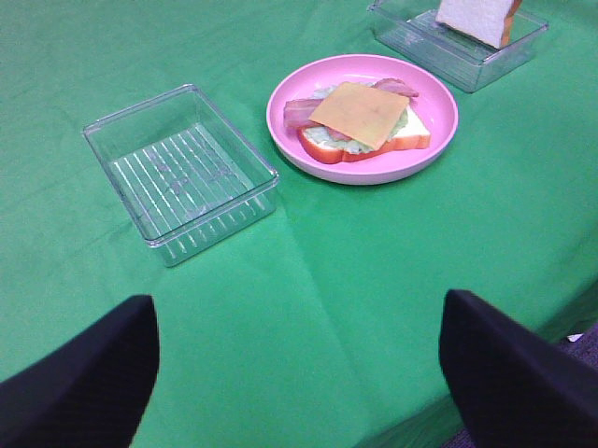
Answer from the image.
The camera sees the surface at [39, 408] at a depth of 0.070 metres.
The distance between the lens and the surface at [548, 199] is 0.460 metres.
The surface at [98, 395] appears at a camera distance of 0.087 metres.
Between the surface at [13, 348] and the surface at [78, 142], the greater distance from the camera belongs to the surface at [78, 142].
Measured from the camera, the surface at [133, 384] is 0.104 metres away.
